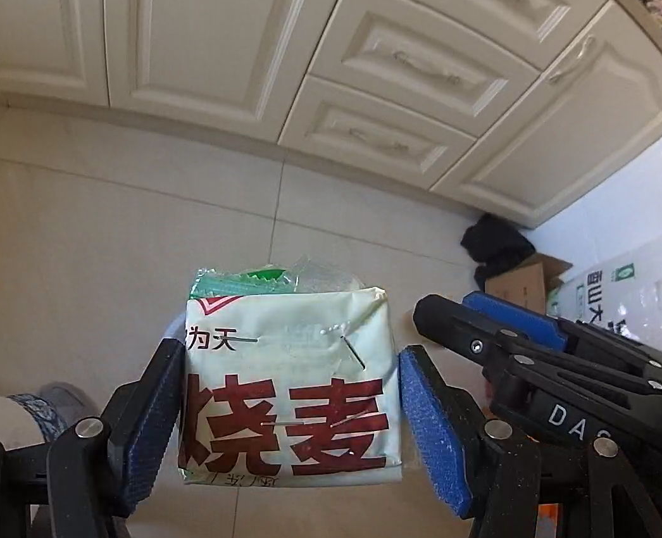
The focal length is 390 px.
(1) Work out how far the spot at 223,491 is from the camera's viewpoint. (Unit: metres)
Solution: around 0.66 m
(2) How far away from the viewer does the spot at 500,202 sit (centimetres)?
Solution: around 105 cm
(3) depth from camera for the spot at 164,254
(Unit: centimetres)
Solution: around 79 cm
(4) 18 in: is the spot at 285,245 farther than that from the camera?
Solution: yes
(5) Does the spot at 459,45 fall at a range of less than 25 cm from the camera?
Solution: no
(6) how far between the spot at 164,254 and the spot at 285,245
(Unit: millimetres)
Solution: around 272 mm
